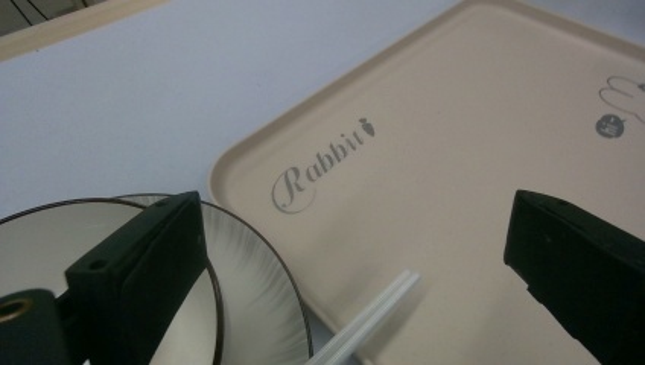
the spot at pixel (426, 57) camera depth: 12.0 in
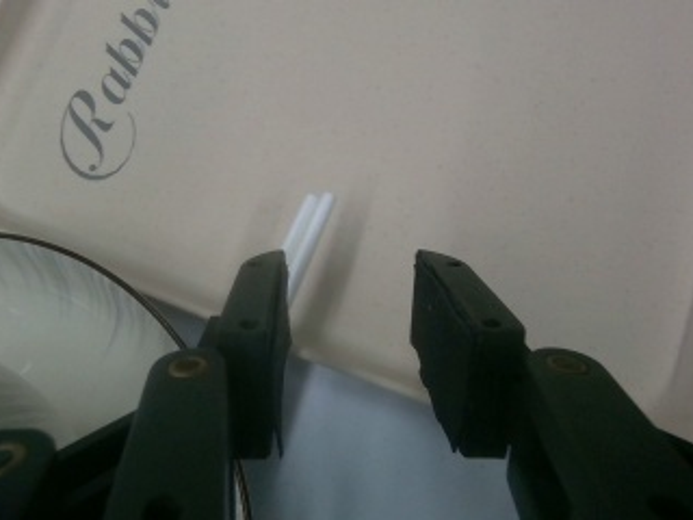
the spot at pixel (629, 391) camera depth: 5.7 in
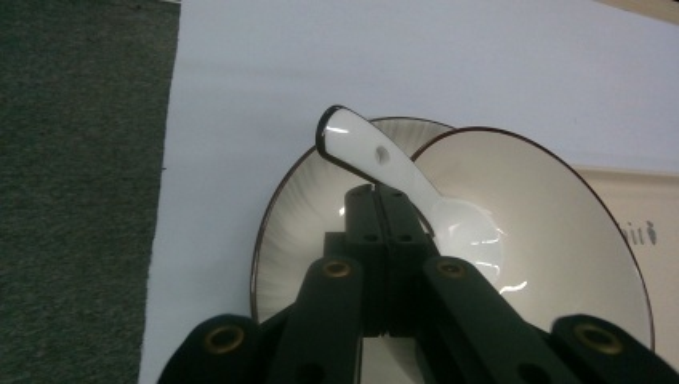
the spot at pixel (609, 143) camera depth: 11.7 in
